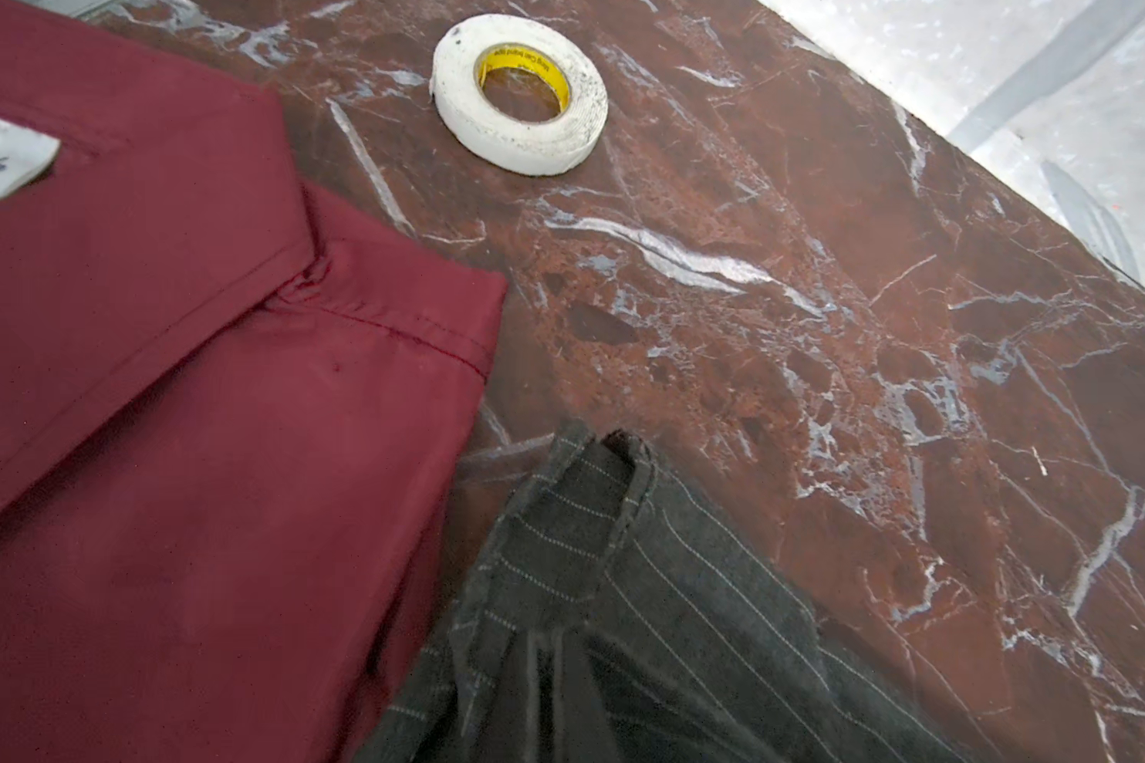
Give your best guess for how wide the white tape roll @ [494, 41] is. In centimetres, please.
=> 7.3 centimetres wide.
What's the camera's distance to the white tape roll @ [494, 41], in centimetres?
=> It's 21.9 centimetres away.
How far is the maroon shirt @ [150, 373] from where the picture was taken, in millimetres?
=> It's about 118 millimetres away.
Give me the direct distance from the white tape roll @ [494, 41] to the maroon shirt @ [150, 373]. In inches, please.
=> roughly 7.0 inches
